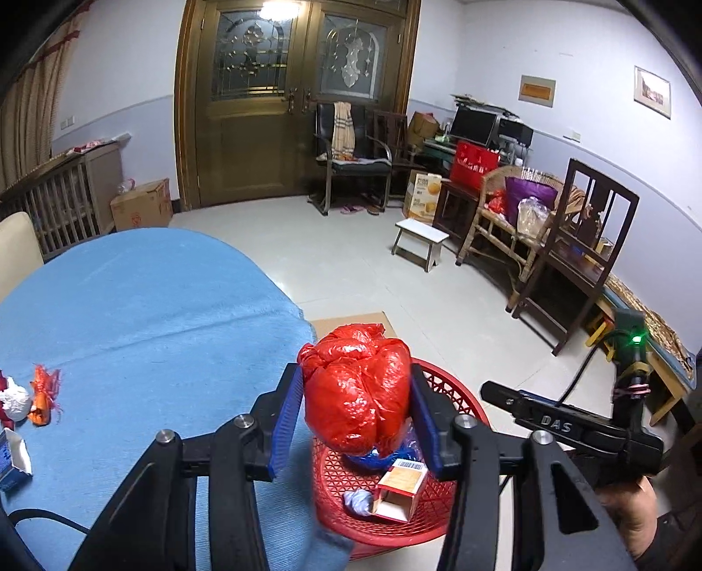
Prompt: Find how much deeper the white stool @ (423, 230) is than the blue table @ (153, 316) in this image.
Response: 1.30m

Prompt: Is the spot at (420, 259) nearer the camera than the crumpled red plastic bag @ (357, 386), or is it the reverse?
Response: the crumpled red plastic bag @ (357, 386)

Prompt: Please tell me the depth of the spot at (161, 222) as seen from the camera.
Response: 1.71m

